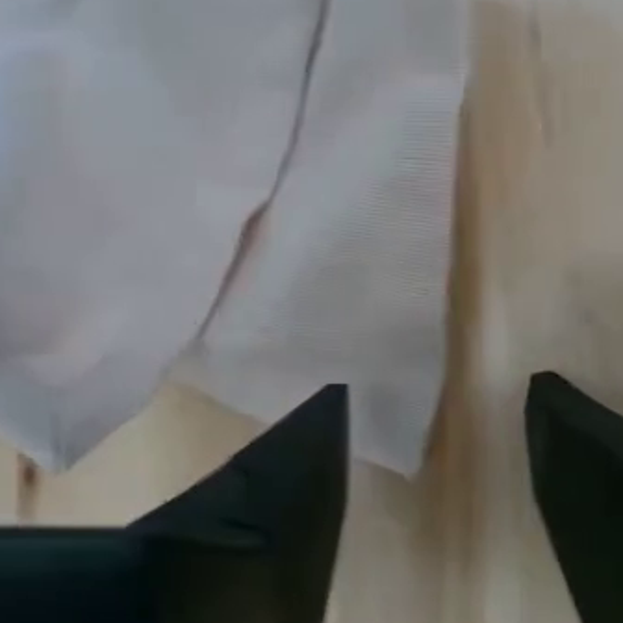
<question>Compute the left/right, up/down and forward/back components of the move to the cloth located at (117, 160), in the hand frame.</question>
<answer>70 mm left, 41 mm up and 44 mm forward</answer>
